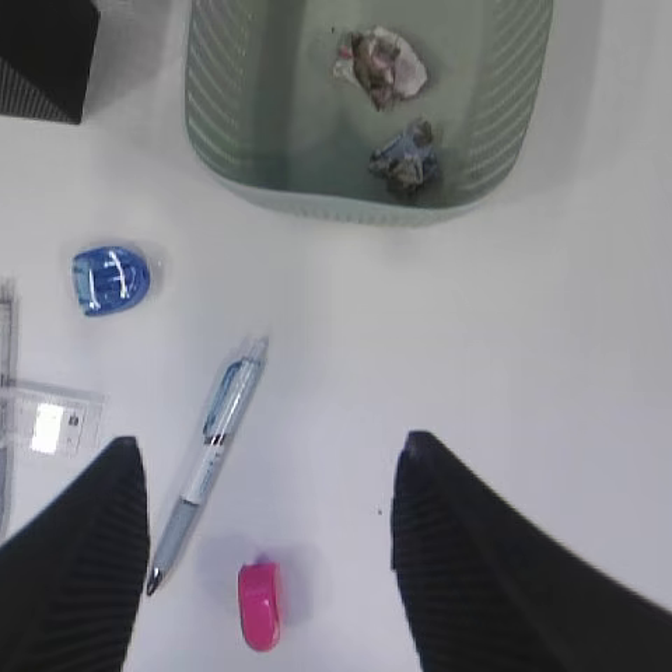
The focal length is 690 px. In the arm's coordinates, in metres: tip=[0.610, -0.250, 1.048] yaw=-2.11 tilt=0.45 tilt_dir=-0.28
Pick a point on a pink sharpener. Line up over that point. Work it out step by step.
Pink sharpener: at (258, 580)
Spot straight below the gripper: (314, 359)
Offset right in the image ≈ -0.028 m
Offset up in the image ≈ -0.107 m
Image right, in the arm's axes = (cos(yaw), sin(yaw)) = (cos(-2.11), sin(-2.11)) = (-0.513, -0.858)
Image up, in the arm's axes = (-sin(yaw), cos(yaw)) = (0.858, -0.513)
Move = offset right · image right + offset up · image up = -0.028 · (-0.513, -0.858) + (-0.107) · (0.858, -0.513) = (-0.077, 0.079) m
Goal = tip + move = (0.610, -0.250) + (-0.077, 0.079) = (0.533, -0.171) m
Distance to move = √((-0.077)² + 0.079²) = 0.110 m
Already lined up (within 0.02 m)? 0.110 ≥ 0.02, so no
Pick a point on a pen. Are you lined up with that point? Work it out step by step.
Pen: at (242, 377)
Spot straight below the gripper: (314, 359)
Offset right in the image ≈ -0.039 m
Offset up in the image ≈ -0.009 m
Image right, in the arm's axes = (cos(yaw), sin(yaw)) = (cos(-2.11), sin(-2.11)) = (-0.513, -0.858)
Image up, in the arm's axes = (-sin(yaw), cos(yaw)) = (0.858, -0.513)
Move = offset right · image right + offset up · image up = -0.039 · (-0.513, -0.858) + (-0.009) · (0.858, -0.513) = (0.012, 0.038) m
Goal = tip + move = (0.610, -0.250) + (0.012, 0.038) = (0.622, -0.212) m
Distance to move = √(0.012² + 0.038²) = 0.040 m
Lined up (within 0.02 m)? 0.040 ≥ 0.02, so no
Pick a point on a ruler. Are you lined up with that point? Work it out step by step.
Ruler: at (55, 420)
Spot straight below the gripper: (314, 359)
Offset right in the image ≈ -0.146 m
Offset up in the image ≈ -0.034 m
Image right, in the arm's axes = (cos(yaw), sin(yaw)) = (cos(-2.11), sin(-2.11)) = (-0.513, -0.858)
Image up, in the arm's axes = (-sin(yaw), cos(yaw)) = (0.858, -0.513)
Move = offset right · image right + offset up · image up = -0.146 · (-0.513, -0.858) + (-0.034) · (0.858, -0.513) = (0.046, 0.143) m
Goal = tip + move = (0.610, -0.250) + (0.046, 0.143) = (0.656, -0.107) m
Distance to move = √(0.046² + 0.143²) = 0.150 m
Lined up (within 0.02 m)? 0.150 ≥ 0.02, so no
